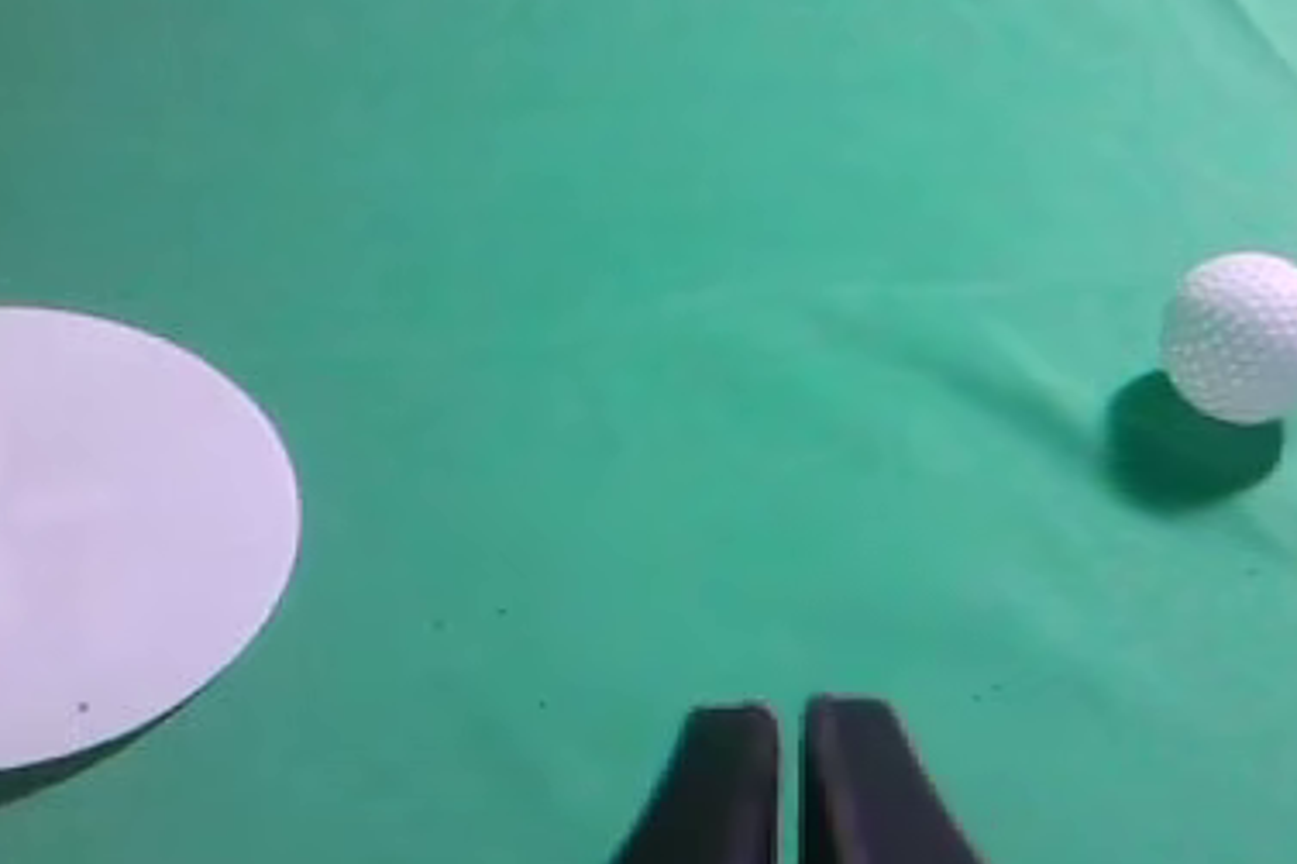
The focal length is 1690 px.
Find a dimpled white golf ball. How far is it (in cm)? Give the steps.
Pixel: (1247, 339)
Endpoints: (1252, 256), (1252, 421)
Span in pixels = 421 - 256 = 165 px
Physical span: about 3.7 cm
Distance = focal length * physical span / span in pixels = 1690 * 3.7 / 165 = 37.9 cm
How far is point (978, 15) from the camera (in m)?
0.52
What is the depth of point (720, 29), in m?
0.51
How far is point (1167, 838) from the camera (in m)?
0.32
